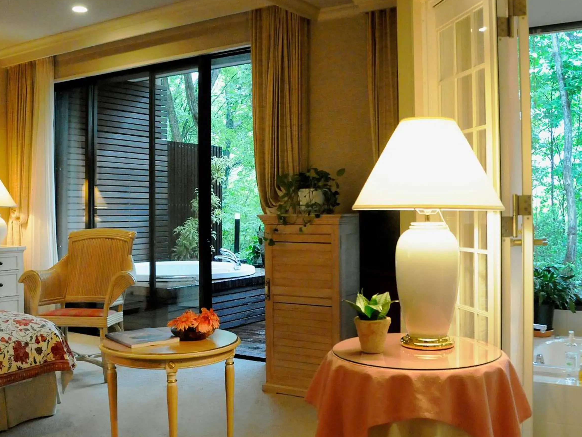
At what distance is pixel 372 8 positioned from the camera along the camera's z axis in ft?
13.1

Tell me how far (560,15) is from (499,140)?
7.00 feet

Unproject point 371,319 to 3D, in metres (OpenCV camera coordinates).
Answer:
(0.26, 0.33, 1.97)

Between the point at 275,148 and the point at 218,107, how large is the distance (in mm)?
1108

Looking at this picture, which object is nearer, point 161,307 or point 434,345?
point 434,345

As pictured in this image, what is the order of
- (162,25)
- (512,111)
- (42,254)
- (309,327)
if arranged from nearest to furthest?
(512,111) < (309,327) < (162,25) < (42,254)

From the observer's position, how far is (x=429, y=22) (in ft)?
9.00

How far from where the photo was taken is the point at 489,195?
1.87 metres

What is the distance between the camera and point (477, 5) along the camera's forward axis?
234 centimetres

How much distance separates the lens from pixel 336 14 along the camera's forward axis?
4.23 meters

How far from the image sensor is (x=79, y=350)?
4.95 metres

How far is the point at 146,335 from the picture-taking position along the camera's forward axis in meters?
2.73

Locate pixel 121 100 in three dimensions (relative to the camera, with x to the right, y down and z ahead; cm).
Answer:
(-156, -108, 552)

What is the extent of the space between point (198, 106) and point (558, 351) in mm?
3189

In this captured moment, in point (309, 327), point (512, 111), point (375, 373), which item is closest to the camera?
point (375, 373)

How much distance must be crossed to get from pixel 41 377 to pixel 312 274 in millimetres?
1637

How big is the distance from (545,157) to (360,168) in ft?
4.60

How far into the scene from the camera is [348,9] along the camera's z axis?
4162 millimetres

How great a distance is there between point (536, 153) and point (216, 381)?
2.81m

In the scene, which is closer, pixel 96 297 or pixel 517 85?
pixel 517 85

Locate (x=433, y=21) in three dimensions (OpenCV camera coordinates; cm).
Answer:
(65, -90, 273)

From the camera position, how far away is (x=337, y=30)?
424cm

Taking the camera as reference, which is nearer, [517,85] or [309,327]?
[517,85]
